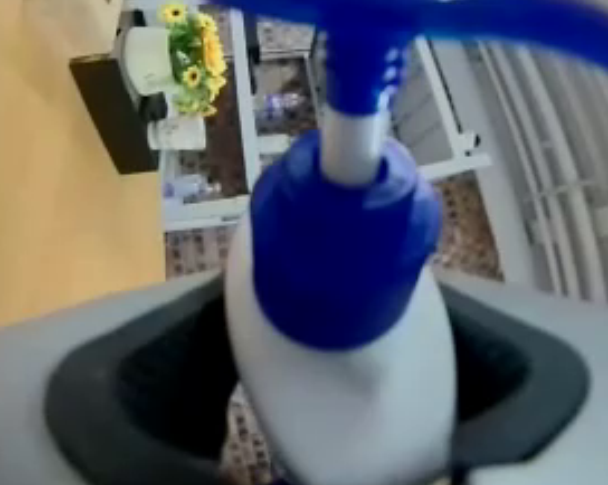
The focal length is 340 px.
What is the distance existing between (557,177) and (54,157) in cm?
237.9

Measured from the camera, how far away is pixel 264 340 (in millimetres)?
96

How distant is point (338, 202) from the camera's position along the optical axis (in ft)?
0.228

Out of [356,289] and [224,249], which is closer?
[356,289]

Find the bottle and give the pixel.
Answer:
[347,356]

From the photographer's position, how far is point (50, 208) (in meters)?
0.397

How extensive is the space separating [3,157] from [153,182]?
586 millimetres

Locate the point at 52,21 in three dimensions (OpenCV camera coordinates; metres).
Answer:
(-0.329, -0.249, 0.303)

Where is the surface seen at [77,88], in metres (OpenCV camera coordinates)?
(-0.368, -0.216, 0.439)

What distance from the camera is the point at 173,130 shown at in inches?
22.63

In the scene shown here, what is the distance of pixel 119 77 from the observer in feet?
1.429

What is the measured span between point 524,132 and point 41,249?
235.8 cm

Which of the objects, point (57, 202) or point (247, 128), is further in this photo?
point (247, 128)

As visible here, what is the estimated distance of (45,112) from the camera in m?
0.366

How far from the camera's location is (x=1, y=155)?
0.289 m

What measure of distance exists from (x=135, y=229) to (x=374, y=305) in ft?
2.461

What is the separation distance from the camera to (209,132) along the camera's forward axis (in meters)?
1.716

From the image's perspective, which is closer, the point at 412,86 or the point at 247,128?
the point at 247,128
